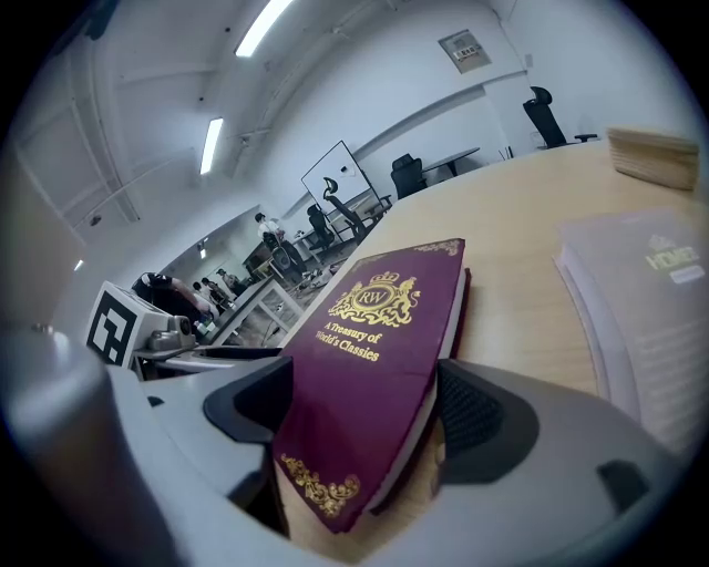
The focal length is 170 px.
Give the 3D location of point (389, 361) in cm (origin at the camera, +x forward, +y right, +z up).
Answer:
(9.3, 1.7, -5.0)

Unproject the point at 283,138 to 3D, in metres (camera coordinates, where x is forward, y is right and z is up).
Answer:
(2.516, -1.532, 2.729)

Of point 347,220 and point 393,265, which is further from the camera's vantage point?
point 347,220

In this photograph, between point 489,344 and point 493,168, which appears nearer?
point 489,344

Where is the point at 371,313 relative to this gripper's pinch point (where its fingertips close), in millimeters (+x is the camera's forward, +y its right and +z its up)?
(28, 15, 24)

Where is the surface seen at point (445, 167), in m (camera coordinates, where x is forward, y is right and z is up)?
(1.999, 1.218, 1.600)

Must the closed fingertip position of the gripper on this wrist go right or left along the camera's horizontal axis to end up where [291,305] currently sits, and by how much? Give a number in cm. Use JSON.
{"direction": "left", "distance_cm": 53.4}

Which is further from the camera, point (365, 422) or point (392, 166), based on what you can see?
point (392, 166)

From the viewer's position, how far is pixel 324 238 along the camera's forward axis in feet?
10.996

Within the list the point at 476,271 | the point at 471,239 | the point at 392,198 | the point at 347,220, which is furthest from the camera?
the point at 392,198

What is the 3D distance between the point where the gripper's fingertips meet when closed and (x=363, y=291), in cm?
7.4

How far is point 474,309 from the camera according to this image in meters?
0.132

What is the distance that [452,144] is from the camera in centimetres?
173.5

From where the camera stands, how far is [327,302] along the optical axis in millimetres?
192

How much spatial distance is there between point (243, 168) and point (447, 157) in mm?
4481

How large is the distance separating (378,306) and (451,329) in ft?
0.195

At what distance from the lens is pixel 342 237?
3647 mm

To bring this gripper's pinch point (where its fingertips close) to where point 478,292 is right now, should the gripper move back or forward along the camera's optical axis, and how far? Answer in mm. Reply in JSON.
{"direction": "forward", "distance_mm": 36}

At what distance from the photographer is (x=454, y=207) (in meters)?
0.333

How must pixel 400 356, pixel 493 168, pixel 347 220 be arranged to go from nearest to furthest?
pixel 400 356
pixel 493 168
pixel 347 220

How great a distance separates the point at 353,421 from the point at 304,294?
287.4cm

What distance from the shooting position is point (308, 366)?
0.124 meters

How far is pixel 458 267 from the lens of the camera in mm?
122

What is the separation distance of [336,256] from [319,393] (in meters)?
3.436

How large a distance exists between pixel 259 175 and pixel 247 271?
3476 mm

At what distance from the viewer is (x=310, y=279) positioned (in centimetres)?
301.5

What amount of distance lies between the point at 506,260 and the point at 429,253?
0.299 feet
